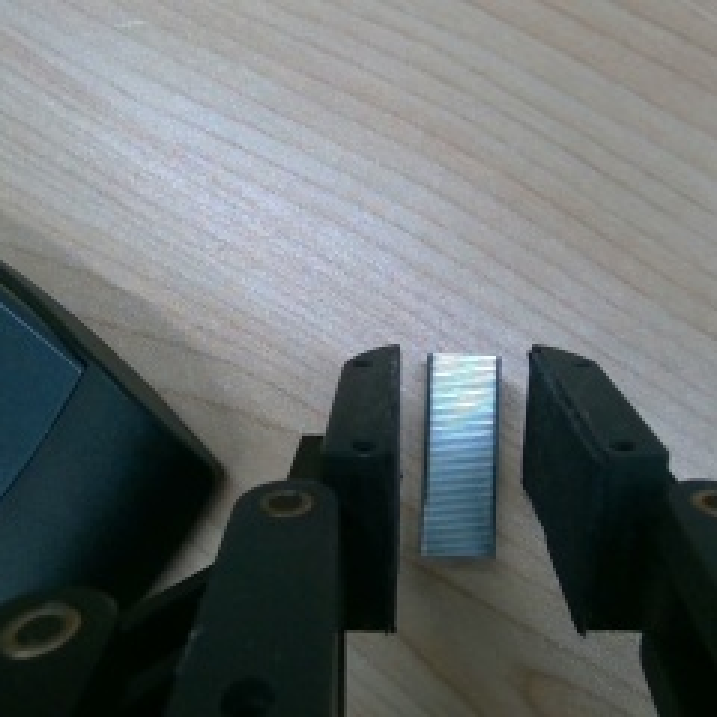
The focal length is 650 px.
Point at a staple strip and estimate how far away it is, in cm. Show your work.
Position in the image: (461, 455)
Opposite edges: (456, 558), (464, 355)
Size in the image = √((464 − 456)² + (558 − 355)²) = 203 px
True size ≈ 3.5 cm
Depth = focal length × true size / size in the image = 650 × 3.5 / 203 = 11.2 cm
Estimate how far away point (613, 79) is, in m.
0.134
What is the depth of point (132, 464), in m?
0.108
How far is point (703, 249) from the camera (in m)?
0.128
